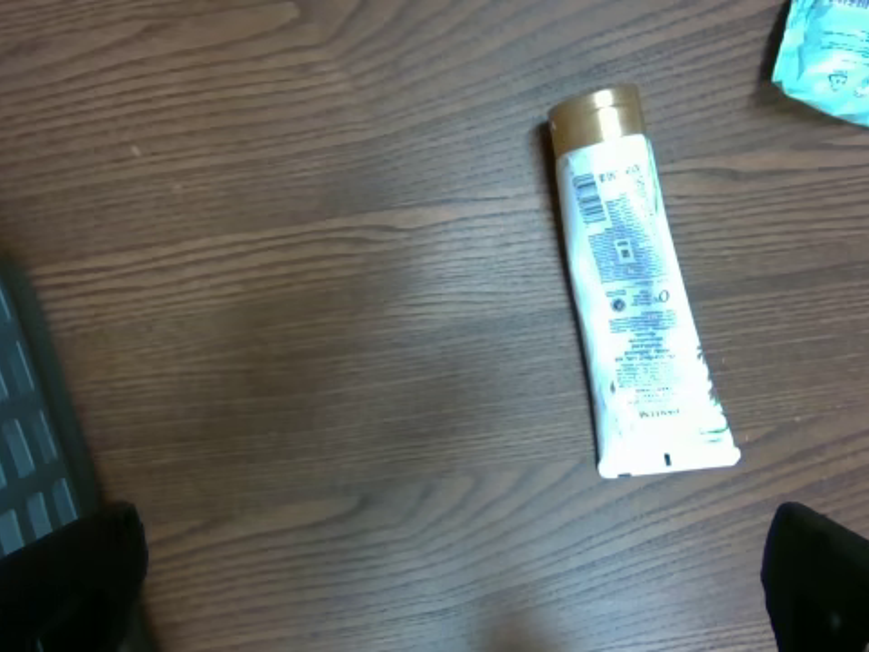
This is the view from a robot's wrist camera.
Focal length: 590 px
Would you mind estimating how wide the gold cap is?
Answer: Best guess: 24mm.
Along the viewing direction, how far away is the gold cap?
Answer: The depth is 293mm.
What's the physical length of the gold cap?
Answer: It's 46mm long.
